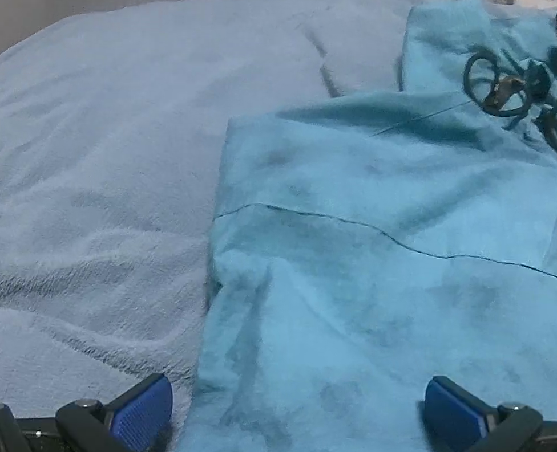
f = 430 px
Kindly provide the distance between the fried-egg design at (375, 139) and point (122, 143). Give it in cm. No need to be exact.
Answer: not in this picture
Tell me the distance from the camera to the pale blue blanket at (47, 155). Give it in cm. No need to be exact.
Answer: 36
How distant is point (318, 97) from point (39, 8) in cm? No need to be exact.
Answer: 222
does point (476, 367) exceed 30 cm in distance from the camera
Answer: nope
